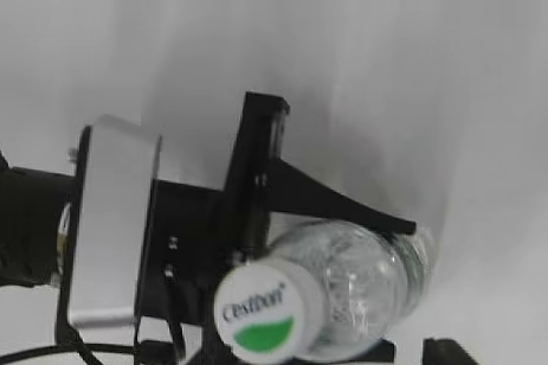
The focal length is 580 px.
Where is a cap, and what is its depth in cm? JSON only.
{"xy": [262, 317], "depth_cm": 17.2}
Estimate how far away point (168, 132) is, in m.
0.376
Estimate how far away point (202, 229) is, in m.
0.250
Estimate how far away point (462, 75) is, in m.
0.321
